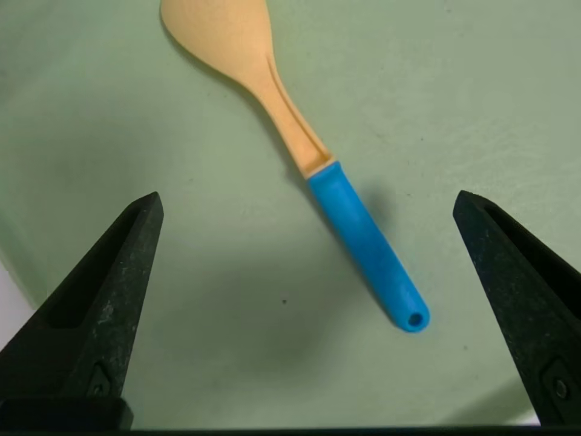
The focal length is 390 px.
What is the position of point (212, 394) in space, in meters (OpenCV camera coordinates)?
(-0.034, 0.077, 0.168)

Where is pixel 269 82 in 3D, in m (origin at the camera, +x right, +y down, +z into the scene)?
(-0.008, -0.052, 0.149)

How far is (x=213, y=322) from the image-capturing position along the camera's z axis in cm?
16.7

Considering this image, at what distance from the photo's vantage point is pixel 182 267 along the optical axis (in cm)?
16.6

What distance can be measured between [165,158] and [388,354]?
126 mm

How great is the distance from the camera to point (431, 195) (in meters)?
0.16

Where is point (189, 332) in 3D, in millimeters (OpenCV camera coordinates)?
(-44, 49, 167)

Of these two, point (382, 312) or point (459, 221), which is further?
point (382, 312)

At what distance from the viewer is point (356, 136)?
16.2 centimetres

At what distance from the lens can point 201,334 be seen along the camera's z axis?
0.17 m

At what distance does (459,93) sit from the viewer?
161 millimetres

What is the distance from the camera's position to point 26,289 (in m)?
0.17

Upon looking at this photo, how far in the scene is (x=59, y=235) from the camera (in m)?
0.17

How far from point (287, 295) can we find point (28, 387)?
4.44 inches

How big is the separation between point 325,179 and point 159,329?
0.10 meters

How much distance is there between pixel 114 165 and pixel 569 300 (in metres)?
0.16

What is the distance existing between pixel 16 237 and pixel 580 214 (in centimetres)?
24.1

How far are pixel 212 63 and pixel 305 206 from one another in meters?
0.07

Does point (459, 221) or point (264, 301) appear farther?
point (264, 301)

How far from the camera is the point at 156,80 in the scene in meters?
0.16
